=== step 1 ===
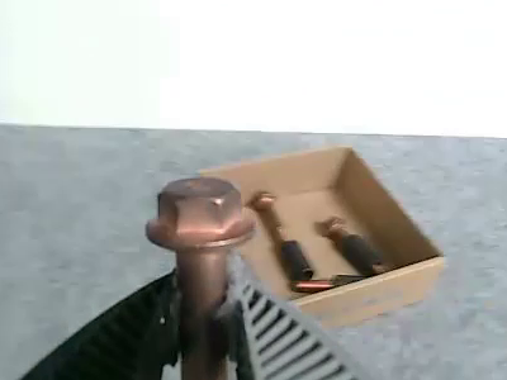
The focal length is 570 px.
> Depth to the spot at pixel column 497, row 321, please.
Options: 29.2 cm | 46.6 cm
46.6 cm
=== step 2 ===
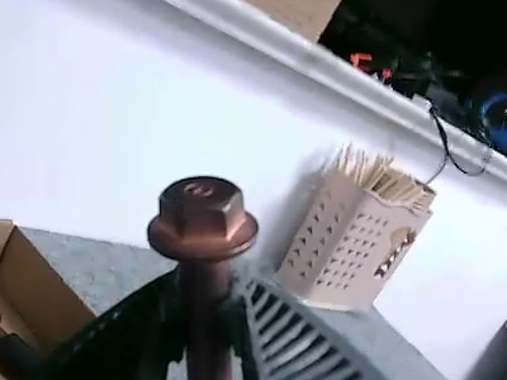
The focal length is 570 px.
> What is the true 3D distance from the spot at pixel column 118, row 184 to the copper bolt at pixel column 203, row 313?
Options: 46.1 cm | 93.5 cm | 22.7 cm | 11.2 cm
46.1 cm
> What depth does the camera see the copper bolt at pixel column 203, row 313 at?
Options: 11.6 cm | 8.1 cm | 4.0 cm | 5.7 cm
11.6 cm
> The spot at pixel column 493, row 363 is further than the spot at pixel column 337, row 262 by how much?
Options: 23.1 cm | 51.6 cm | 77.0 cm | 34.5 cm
51.6 cm
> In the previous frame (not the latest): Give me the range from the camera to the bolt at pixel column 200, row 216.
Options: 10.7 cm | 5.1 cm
10.7 cm
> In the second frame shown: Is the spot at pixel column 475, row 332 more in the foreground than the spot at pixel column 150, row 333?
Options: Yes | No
No
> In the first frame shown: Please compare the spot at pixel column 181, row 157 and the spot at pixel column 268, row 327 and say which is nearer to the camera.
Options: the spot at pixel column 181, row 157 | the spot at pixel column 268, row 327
the spot at pixel column 268, row 327
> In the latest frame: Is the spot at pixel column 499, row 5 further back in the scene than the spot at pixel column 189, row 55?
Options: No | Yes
Yes
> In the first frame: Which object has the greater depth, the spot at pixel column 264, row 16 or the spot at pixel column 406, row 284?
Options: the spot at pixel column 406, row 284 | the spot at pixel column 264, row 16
the spot at pixel column 264, row 16
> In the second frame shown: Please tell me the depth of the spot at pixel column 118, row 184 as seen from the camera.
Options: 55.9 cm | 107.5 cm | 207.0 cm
55.9 cm
